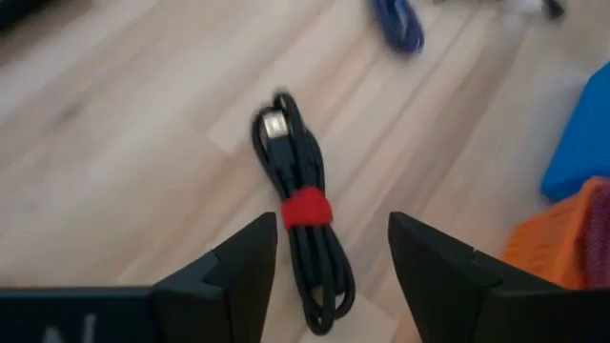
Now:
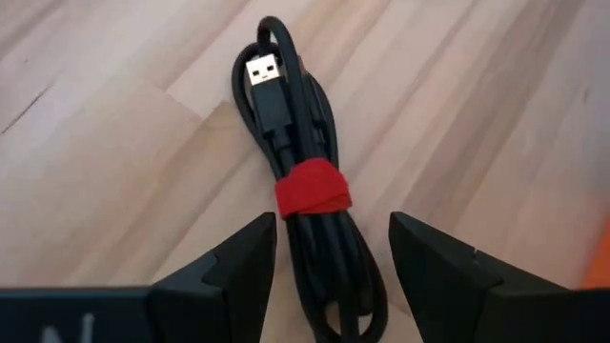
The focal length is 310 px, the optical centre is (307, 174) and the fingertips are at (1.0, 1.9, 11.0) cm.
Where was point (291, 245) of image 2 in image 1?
[291, 247]
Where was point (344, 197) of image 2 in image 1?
[328, 215]
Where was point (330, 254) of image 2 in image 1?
[318, 254]
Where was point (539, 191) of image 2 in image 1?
[466, 216]
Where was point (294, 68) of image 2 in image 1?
[300, 125]
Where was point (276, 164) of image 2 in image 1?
[283, 190]
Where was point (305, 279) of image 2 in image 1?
[300, 268]
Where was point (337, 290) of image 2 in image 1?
[323, 277]
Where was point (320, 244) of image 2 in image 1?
[312, 247]
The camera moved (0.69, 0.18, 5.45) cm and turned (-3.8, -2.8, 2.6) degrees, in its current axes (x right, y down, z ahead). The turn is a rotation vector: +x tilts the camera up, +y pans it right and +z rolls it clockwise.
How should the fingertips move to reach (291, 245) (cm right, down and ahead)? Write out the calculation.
In image 1: (291, 247)
Lens distortion: small
Without the rotation = (291, 247) rotated by (3.8, 2.8, -2.6) degrees = (309, 226)
Shift in y = 226 - 245 = -19 px
Pixels from centre = 226 - 174 = 52 px
Depth = (focal length * move down - pixels from centre * move ahead) / shift = (310 * 0.18 - 52 * 5.45) / (-19) = (55.8 - 283.4) / (-19) = -227.6 / (-19) = 12.0 cm
Right of the camera = (x - centre x) * depth / focal length = (291 - 307) * 12.0 / 310 = -0.6 cm
Down from the camera = (y - centre y) * depth / focal length = (245 - 174) * 12.0 / 310 = 2.7 cm
From the fingertips = (right, down, depth) - fingertips = (-0.6, 2.7, 12.0) - (1.0, 1.9, 11.0) = (-1.6, 0.8, 1.0) cm
Is that point where the fingertips would close? maybe
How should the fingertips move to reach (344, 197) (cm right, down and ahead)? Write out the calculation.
In image 1: (328, 215)
Lens distortion: small
Without the rotation = (328, 215) rotated by (3.8, 2.8, -2.6) degrees = (344, 193)
Shift in y = 193 - 197 = -4 px, too small to triangulate
Depth by eye ≈ 10.6 cm
Right of the camera = (x - centre x) * depth / focal length = (344 - 307) * 10.6 / 310 = 1.3 cm
Down from the camera = (y - centre y) * depth / focal length = (197 - 174) * 10.6 / 310 = 0.8 cm
From the fingertips = (right, down, depth) - fingertips = (1.3, 0.8, 10.6) - (1.0, 1.9, 11.0) = (0.3, -1.1, -0.4) cm
Is that point where the fingertips would close? maybe
